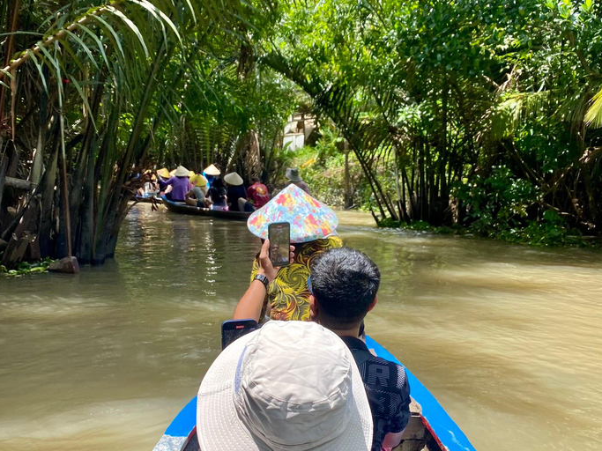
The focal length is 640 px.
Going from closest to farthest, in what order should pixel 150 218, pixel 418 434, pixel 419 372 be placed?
pixel 418 434 → pixel 419 372 → pixel 150 218

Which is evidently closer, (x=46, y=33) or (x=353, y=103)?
(x=46, y=33)

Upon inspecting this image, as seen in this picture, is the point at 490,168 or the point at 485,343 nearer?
the point at 485,343

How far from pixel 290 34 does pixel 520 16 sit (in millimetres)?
5409

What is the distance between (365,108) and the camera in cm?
1331

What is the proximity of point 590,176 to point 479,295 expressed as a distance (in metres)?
5.82

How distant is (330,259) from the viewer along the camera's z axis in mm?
2005

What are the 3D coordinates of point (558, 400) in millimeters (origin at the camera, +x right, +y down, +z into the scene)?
(1486, 1010, 3664)

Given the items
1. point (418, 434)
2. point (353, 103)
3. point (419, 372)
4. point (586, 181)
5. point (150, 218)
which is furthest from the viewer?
point (150, 218)

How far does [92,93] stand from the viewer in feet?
23.2

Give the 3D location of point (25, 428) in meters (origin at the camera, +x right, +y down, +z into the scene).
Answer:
(-1.37, 1.01, 3.18)

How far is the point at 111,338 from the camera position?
471 centimetres

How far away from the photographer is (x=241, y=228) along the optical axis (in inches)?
513

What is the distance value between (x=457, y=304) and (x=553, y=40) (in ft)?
18.1

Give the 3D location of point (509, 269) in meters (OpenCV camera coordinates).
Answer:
(2.70, 0.57, 8.25)

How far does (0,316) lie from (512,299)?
467 centimetres

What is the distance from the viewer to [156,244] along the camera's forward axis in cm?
1041

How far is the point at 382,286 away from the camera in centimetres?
682

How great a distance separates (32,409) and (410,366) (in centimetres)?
229

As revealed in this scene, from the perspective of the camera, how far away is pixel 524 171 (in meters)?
11.9

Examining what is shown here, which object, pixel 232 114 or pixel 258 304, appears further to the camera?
pixel 232 114

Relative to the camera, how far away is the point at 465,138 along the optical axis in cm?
1241

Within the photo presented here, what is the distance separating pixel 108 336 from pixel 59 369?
29.1 inches
